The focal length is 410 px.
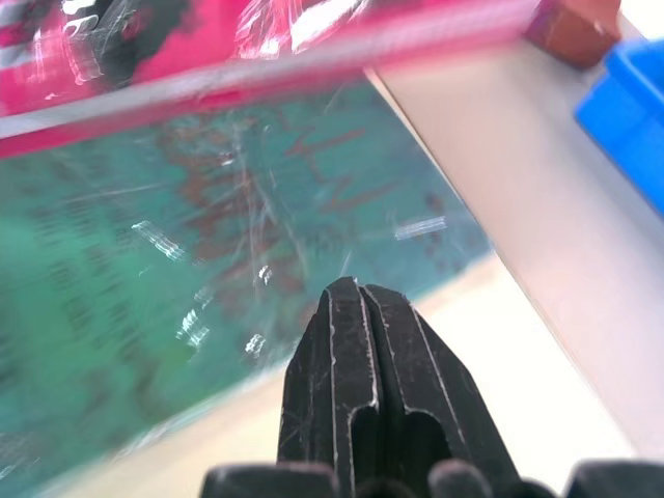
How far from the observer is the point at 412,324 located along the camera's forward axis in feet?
0.240

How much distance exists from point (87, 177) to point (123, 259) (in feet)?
0.146

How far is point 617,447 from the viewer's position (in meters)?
0.206

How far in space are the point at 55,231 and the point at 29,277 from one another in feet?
0.071

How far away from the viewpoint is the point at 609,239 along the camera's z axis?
0.280 metres

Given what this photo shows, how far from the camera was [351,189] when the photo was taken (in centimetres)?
21.9

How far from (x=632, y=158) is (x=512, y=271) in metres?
0.156

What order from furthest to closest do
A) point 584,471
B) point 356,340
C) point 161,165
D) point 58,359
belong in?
1. point 161,165
2. point 58,359
3. point 356,340
4. point 584,471

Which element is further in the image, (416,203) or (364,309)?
(416,203)

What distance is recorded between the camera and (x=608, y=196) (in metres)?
0.302

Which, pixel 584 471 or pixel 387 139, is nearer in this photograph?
pixel 584 471

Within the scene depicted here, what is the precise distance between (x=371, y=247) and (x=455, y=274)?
0.160 feet

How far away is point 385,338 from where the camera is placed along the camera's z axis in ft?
0.228

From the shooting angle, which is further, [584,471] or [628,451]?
[628,451]

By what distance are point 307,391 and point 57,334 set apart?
136 millimetres

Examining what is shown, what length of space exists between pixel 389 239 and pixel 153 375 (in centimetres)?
12.4

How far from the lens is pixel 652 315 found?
0.851 ft

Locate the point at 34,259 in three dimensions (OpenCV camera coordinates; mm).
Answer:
(-119, 5, 165)

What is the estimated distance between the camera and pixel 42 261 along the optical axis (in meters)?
0.165

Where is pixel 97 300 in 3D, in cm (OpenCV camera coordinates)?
(-9.2, 2.1, 16.3)

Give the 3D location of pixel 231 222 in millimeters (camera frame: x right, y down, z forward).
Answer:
(-44, -12, 192)

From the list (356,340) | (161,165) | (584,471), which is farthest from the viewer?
(161,165)

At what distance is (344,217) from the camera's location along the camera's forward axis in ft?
0.685
